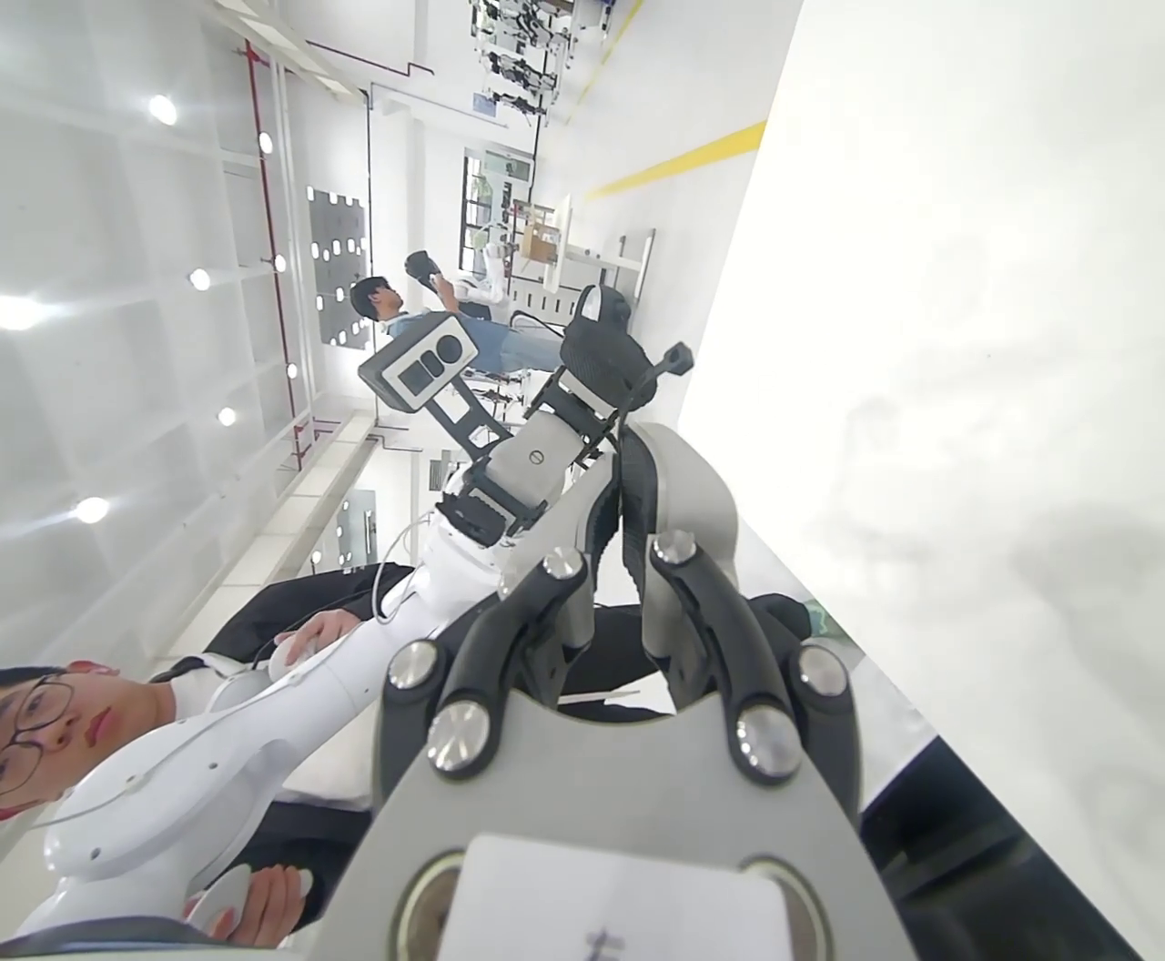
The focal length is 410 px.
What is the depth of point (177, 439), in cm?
429.8
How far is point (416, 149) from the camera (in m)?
5.883
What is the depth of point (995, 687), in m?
0.237
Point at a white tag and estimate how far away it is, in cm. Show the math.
Position in the image: (528, 899)
Endpoints: (455, 897), (783, 897)
Size in pixels = 783 − 455 = 328 px
Actual size ≈ 3.6 cm
Depth = focal length × actual size / size in pixels = 410 × 3.6 / 328 = 4.5 cm
